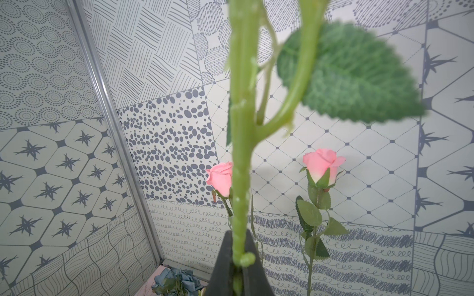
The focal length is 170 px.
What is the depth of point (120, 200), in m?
0.614
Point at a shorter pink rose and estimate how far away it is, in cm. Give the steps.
Location: (320, 160)
Opposite edges: (313, 180), (328, 149)
Size in pixels = √((328 - 313)² + (180 - 149)²) = 34 px
Real size ≈ 5.0 cm
Distance from the camera = focal length · real size / size in pixels = 170 · 5.0 / 34 = 25.0 cm
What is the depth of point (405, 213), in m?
0.317
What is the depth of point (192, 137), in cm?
48.8
